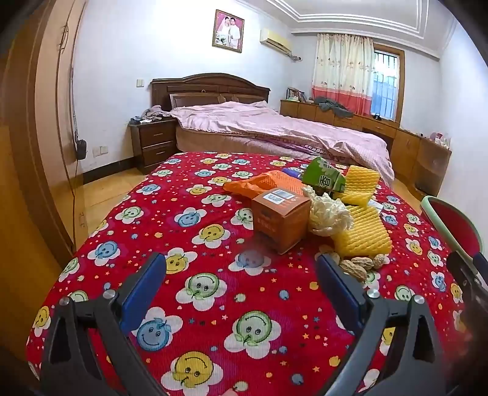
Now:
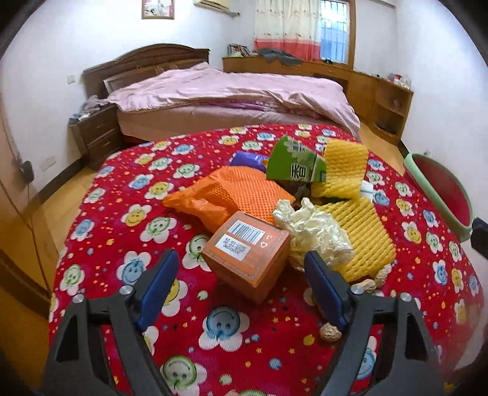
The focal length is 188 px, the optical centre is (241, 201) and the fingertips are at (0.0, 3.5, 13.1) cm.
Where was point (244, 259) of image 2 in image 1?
[279, 204]
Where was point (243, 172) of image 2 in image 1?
[286, 175]
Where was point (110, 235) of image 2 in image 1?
[174, 196]
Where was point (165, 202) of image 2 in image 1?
[225, 185]
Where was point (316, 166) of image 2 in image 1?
[338, 180]
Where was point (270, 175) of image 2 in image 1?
[304, 180]
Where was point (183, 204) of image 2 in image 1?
[240, 186]
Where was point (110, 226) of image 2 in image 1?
[175, 191]
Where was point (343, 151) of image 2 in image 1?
[360, 174]
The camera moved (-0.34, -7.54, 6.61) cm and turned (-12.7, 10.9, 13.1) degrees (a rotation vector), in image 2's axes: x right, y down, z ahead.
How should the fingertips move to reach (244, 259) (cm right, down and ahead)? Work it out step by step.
Same point in image 1: (279, 204)
Lens distortion: small
With the camera's turn undone = (279, 204) rotated by (12.7, -10.9, -13.1) degrees = (238, 158)
Disparity in y = 158 − 259 = -101 px
Pixels from centre = 158 − 201 = -43 px
Depth = (focal length × move down − pixels from centre × move ahead) ÷ disparity = (188 × (-7.54) − (-43) × 6.61) ÷ (-101) = (-1417.52 − (-284.23)) ÷ (-101) = -1133.29 ÷ (-101) = 11.2 cm
Right of the camera = (x − centre x) × depth ÷ focal length = (244 − 241) × 11.2 ÷ 188 = 0.2 cm
Down from the camera = (y − centre y) × depth ÷ focal length = (259 − 201) × 11.2 ÷ 188 = 3.5 cm
From the fingertips = (right, down, depth) − fingertips = (0.2, 3.5, 11.2) − (0.0, 3.5, 13.1) = (0.2, 0.0, -1.9) cm
Between the fingers? yes
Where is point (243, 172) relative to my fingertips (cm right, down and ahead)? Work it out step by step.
Same point in image 1: (286, 175)
Lens distortion: small
With the camera's turn undone = (286, 175) rotated by (12.7, -10.9, -13.1) degrees = (239, 126)
Disparity in y = 126 − 172 = -46 px
Pixels from centre = 126 − 201 = -75 px
Depth = (focal length × move down − pixels from centre × move ahead) ÷ disparity = (188 × (-7.54) − (-75) × 6.61) ÷ (-46) = (-1417.52 − (-495.75)) ÷ (-46) = -921.77 ÷ (-46) = 20.0 cm
Right of the camera = (x − centre x) × depth ÷ focal length = (243 − 241) × 20.0 ÷ 188 = 0.2 cm
Down from the camera = (y − centre y) × depth ÷ focal length = (172 − 201) × 20.0 ÷ 188 = -3.1 cm
From the fingertips = (right, down, depth) − fingertips = (0.2, -3.1, 20.0) − (0.0, 3.5, 13.1) = (0.2, -6.6, 6.9) cm
Between the fingers? no
